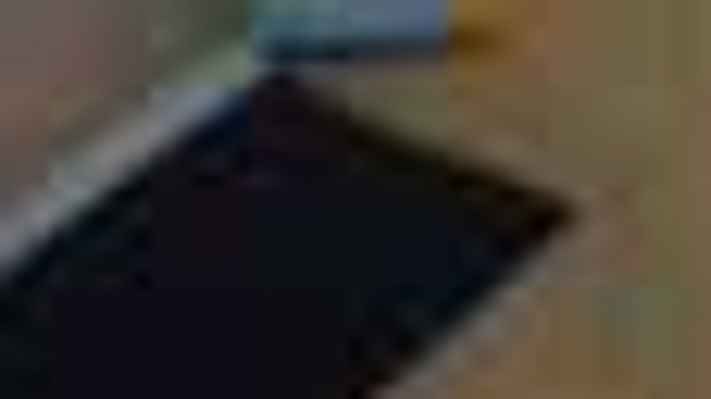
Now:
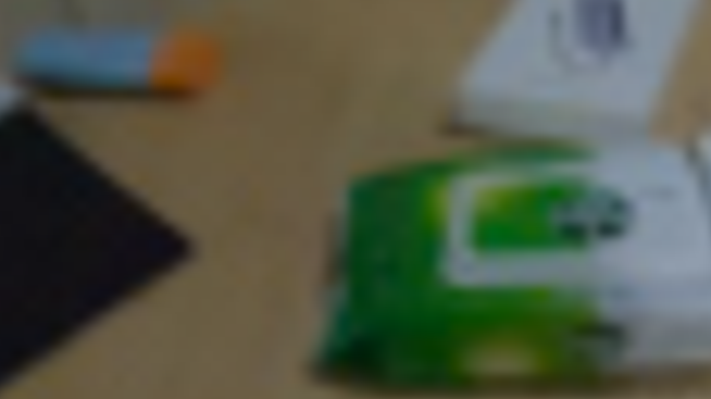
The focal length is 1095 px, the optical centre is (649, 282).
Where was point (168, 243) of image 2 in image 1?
[537, 212]
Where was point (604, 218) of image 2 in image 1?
out of view
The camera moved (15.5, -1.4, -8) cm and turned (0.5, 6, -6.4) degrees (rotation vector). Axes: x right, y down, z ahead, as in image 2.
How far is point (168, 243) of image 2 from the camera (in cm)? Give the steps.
Match in image 1: (537, 212)
Lens distortion: too large to triangulate
Estimated depth ≈ 50.9 cm
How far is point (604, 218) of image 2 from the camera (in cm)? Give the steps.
Match in image 1: out of view, so can't triangulate
Estimated depth ≈ 47.0 cm
